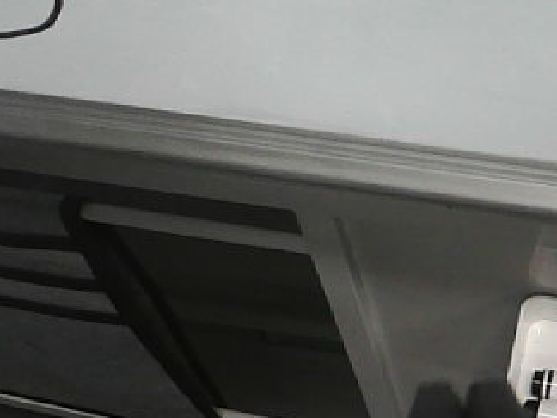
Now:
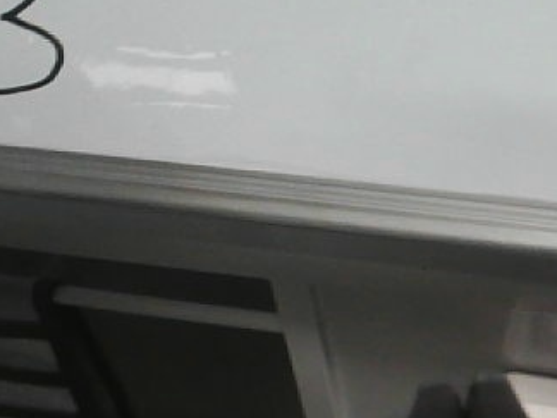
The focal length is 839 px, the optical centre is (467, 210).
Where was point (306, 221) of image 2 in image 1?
[326, 179]
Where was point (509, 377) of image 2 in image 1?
[534, 301]
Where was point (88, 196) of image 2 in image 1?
[102, 148]
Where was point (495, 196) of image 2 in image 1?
[521, 159]
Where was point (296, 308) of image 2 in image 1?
[322, 234]
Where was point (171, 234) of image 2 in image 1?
[190, 181]
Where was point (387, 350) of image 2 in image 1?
[414, 272]
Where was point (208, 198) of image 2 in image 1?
[224, 153]
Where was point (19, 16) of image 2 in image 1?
out of view
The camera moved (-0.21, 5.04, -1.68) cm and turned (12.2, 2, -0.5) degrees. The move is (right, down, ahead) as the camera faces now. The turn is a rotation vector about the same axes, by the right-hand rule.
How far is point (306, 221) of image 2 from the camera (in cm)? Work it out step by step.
Same point in image 1: (326, 179)
Lens distortion: small
With the camera's turn undone = (326, 179) rotated by (-12.2, -2, 0.5) degrees = (293, 358)
Shift in y = 358 - 221 = 137 px
Pixels from centre = 358 - 210 = 148 px
Depth = (focal length * move down - pixels from centre * move ahead) / shift = (839 * 5.04 - 148 * (-1.68)) / 137 = (4228.56 - (-248.64)) / 137 = 4477.2 / 137 = 32.7 cm
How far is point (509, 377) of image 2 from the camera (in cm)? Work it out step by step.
Same point in image 1: (534, 301)
Lens distortion: small
With the camera's turn undone = (534, 301) rotated by (-12.2, -2, 0.5) degrees = (505, 489)
Shift in y = 489 - 377 = 112 px
Pixels from centre = 489 - 210 = 279 px
Depth = (focal length * move down - pixels from centre * move ahead) / shift = (839 * 5.04 - 279 * (-1.68)) / 112 = (4228.56 - (-468.72)) / 112 = 4697.28 / 112 = 41.9 cm
